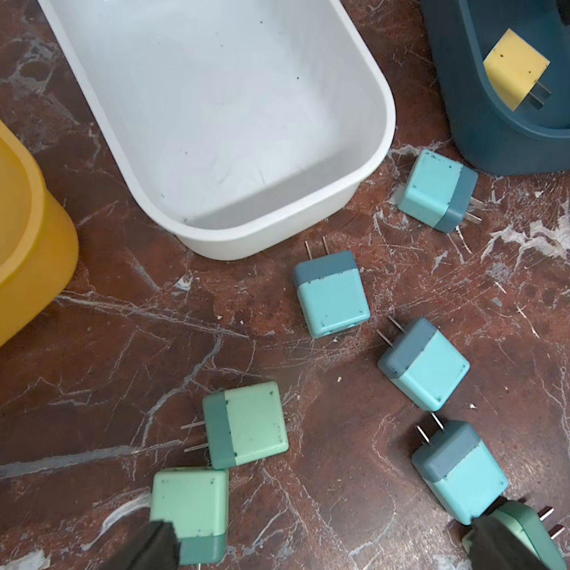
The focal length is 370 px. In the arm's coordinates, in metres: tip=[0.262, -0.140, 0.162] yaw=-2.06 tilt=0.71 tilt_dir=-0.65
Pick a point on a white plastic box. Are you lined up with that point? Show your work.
White plastic box: at (241, 99)
Spot straight below the gripper: (291, 466)
Offset right in the picture ≈ -0.043 m
Offset up in the picture ≈ 0.250 m
Picture right, in the arm's axes = (cos(yaw), sin(yaw)) = (cos(-2.06), sin(-2.06)) = (-0.470, -0.883)
Picture up, in the arm's axes = (-sin(yaw), cos(yaw)) = (0.883, -0.470)
Move = offset right × picture right + offset up × picture up = -0.043 × (-0.470, -0.883) + 0.250 × (0.883, -0.470) = (0.241, -0.080) m
New position = tip + move = (0.262, -0.140) + (0.241, -0.080) = (0.503, -0.220) m
Length of the move = √(0.241² + (-0.080)²) = 0.254 m
Lined up (within 0.02 m)? 0.254 ≥ 0.02, so no
